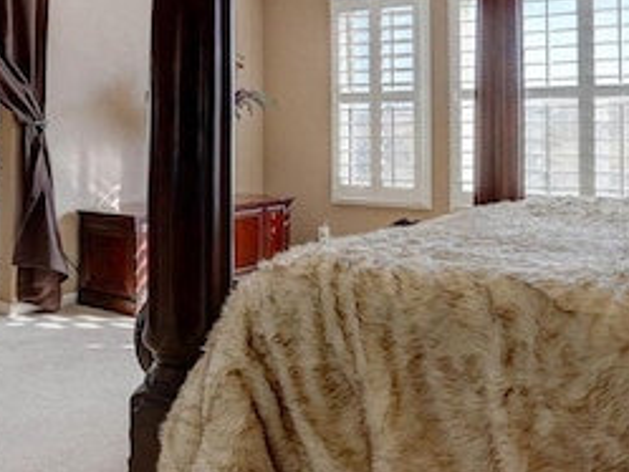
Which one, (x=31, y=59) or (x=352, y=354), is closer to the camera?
(x=352, y=354)

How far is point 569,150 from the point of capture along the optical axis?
17.7ft

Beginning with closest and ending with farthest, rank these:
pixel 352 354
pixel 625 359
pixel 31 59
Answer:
pixel 625 359
pixel 352 354
pixel 31 59

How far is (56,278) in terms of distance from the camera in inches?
205

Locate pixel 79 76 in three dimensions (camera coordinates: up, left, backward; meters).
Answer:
(1.09, 1.61, -5.40)

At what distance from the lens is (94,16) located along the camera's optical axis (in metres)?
5.45

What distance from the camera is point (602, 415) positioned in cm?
154

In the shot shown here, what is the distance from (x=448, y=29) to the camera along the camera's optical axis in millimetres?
5763

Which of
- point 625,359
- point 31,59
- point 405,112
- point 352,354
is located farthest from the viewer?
point 405,112

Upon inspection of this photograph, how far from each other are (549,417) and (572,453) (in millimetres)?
72

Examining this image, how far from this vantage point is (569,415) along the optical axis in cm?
157

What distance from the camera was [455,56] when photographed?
5.74 m

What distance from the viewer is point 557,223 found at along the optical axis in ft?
8.62

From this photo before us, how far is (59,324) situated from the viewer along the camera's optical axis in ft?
16.2

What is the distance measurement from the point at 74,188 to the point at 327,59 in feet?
7.40

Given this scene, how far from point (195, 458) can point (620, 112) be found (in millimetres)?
4144

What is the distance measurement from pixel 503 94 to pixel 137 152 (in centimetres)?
308

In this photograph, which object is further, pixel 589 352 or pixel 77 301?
pixel 77 301

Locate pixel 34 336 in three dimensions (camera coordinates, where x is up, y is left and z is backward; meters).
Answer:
(-0.56, 1.59, -4.61)

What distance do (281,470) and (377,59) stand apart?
183 inches

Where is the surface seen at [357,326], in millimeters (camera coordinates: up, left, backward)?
(-190, -90, -1787)

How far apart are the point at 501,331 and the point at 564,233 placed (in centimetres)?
84

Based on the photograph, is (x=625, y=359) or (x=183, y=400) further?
(x=183, y=400)
